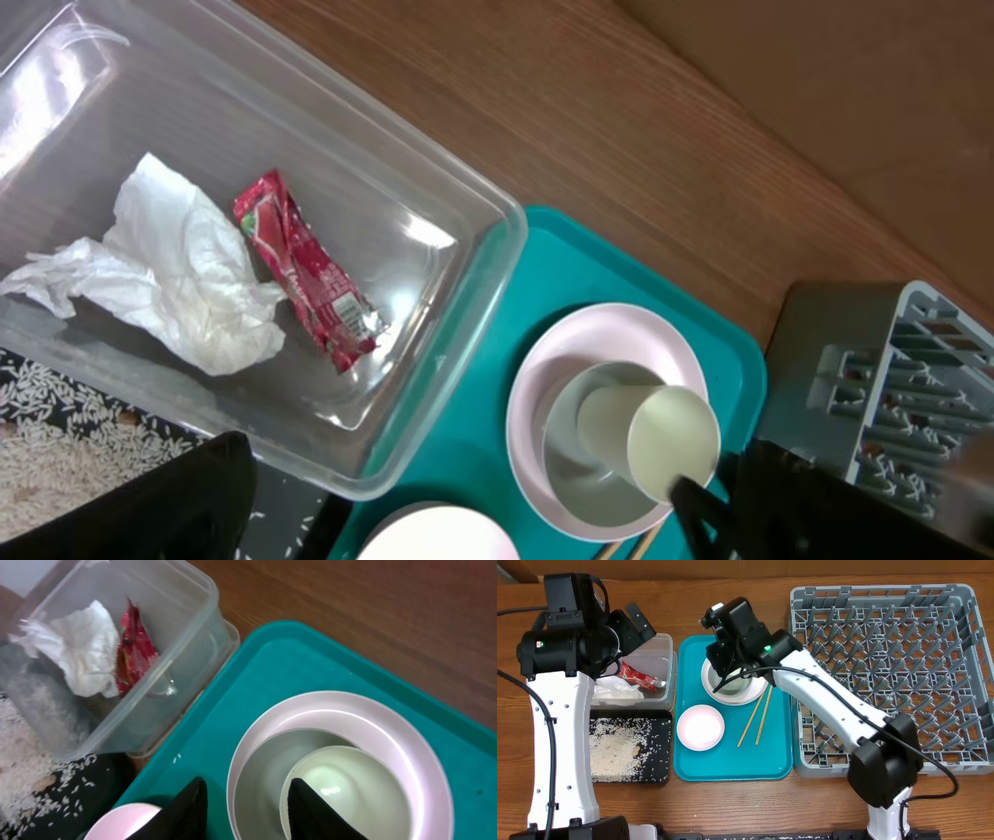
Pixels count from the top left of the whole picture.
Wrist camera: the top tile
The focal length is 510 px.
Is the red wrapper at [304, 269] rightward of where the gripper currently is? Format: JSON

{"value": false}

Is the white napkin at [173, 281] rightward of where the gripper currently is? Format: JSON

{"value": false}

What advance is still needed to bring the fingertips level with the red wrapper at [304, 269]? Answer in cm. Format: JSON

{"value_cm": 22.8}

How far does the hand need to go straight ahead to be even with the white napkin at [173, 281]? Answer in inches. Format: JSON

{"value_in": 7.4}

